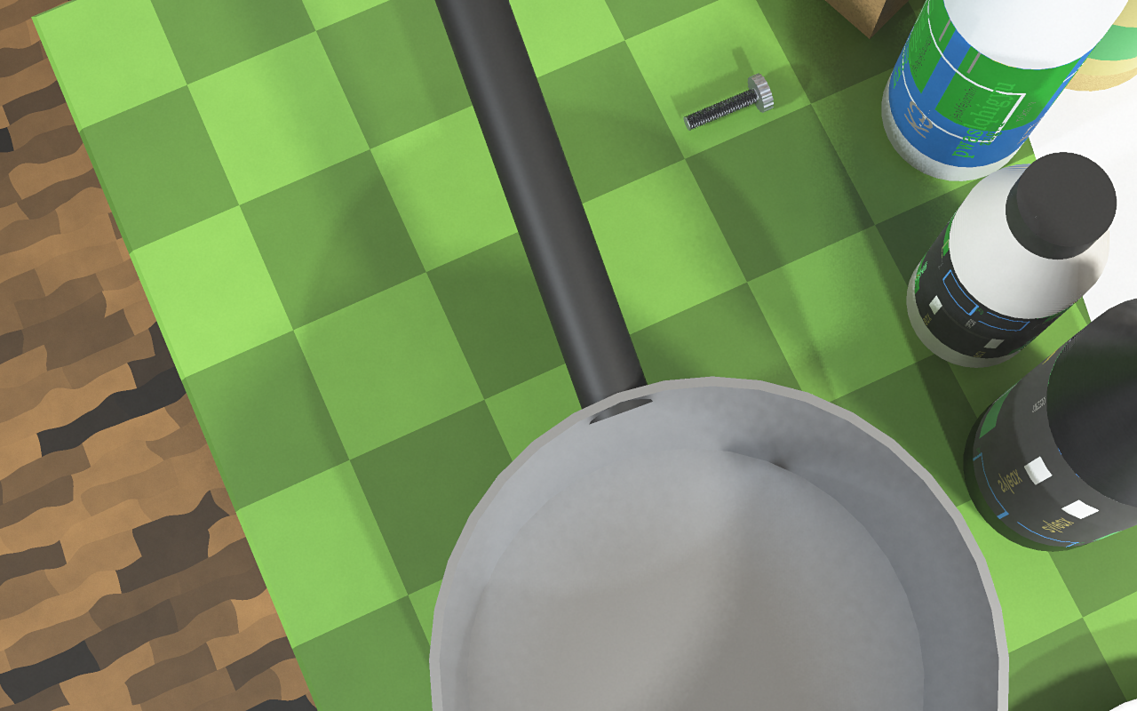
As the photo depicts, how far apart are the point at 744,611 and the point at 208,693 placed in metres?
0.920

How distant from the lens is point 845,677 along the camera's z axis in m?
0.563

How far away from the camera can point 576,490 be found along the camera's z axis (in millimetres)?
579

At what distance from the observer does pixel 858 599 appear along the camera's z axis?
1.868 ft

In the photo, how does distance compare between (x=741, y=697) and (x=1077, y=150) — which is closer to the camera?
(x=741, y=697)

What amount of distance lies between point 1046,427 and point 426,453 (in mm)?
220

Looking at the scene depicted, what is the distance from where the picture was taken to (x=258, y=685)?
138.9 cm

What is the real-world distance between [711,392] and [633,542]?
9.3cm

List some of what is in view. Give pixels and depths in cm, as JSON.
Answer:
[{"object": "bolt", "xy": [735, 103], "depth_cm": 60.7}]

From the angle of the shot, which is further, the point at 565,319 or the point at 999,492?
the point at 999,492

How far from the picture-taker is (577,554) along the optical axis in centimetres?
57.3

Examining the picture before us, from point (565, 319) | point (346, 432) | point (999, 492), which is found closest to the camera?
point (565, 319)

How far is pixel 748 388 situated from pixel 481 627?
141 mm

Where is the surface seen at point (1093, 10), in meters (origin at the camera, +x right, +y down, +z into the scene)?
(0.157, -0.103, 0.485)

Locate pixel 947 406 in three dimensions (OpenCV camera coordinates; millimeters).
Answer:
(138, 19, 590)

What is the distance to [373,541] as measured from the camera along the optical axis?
0.578 m

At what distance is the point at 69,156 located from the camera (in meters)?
1.502

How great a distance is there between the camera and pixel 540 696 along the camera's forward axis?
56.2 centimetres
